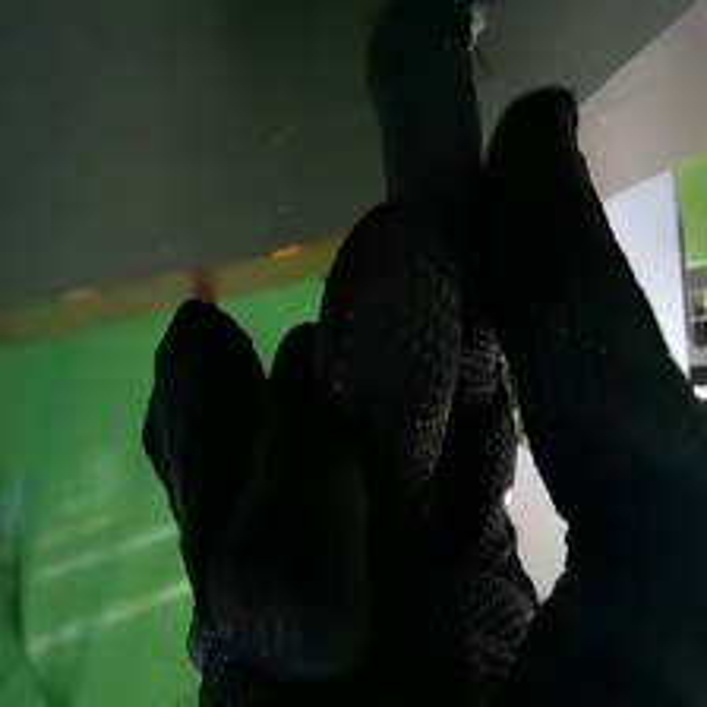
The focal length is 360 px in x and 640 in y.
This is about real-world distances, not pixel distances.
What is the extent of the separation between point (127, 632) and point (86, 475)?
32.4 centimetres

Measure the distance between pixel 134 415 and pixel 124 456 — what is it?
0.081 meters

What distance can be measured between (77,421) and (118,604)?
364 millimetres

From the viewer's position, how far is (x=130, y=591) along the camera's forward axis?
1182 millimetres

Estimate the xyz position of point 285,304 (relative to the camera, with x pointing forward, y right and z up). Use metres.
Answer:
(1.251, -0.250, 0.091)

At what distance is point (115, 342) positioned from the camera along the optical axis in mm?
1176

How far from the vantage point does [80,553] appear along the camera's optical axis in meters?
1.137

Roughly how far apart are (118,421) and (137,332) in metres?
0.175

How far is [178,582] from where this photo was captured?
1.231 metres

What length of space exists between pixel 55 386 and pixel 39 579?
337mm

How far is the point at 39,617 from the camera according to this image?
1.097 m

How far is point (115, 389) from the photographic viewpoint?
1.176 metres

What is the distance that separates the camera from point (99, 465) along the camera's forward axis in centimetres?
115.9

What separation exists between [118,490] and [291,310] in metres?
0.663

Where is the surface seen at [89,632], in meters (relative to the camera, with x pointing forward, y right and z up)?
(1.143, -0.864, -0.514)

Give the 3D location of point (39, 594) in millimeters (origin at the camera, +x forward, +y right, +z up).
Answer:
(1098, -985, -426)

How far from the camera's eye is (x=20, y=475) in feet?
3.585

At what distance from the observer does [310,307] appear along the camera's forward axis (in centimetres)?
128.4
